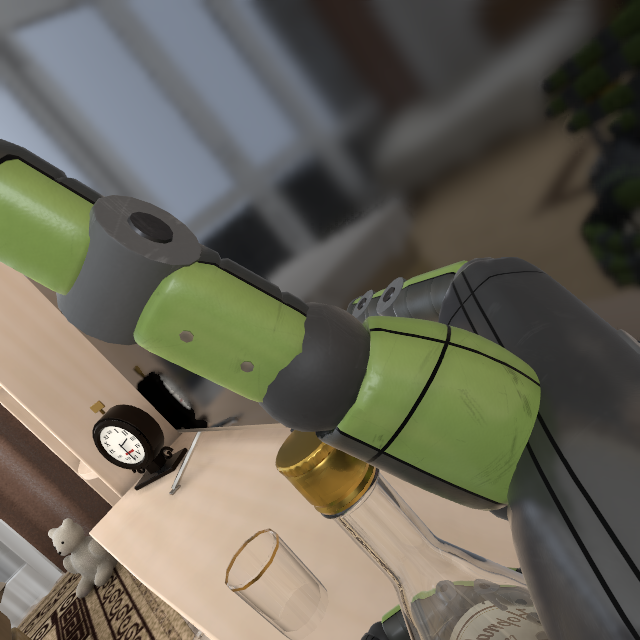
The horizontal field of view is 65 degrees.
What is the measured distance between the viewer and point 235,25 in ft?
1.08

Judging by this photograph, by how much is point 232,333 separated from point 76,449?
51.90 inches

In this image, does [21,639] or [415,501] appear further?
[21,639]

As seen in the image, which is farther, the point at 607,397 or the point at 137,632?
the point at 137,632

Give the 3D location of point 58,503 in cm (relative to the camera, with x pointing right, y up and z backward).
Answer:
(-111.7, -78.4, -214.5)

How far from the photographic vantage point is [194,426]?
1018 mm

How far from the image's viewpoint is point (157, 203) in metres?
0.53

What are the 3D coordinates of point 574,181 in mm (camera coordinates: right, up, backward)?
(137, 74, -270)

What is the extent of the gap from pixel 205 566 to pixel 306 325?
28.55 inches

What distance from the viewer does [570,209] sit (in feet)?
0.92

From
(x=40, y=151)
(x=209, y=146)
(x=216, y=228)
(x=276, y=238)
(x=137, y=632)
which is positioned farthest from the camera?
(x=137, y=632)

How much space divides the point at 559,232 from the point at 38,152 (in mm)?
604

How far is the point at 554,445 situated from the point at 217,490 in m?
0.88

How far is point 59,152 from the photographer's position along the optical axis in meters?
0.59

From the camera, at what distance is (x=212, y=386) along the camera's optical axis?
803 millimetres

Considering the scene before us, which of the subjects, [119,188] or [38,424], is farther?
[38,424]

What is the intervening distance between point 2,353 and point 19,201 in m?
1.31

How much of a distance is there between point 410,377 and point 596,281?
0.27 metres

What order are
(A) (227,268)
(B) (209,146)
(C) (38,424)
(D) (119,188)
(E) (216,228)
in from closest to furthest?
(A) (227,268) < (B) (209,146) < (E) (216,228) < (D) (119,188) < (C) (38,424)

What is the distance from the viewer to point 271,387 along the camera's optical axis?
80mm

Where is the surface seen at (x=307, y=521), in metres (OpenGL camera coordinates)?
(-0.016, -0.250, -0.623)

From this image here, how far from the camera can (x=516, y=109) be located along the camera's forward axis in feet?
0.86

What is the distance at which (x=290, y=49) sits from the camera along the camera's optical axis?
318 millimetres
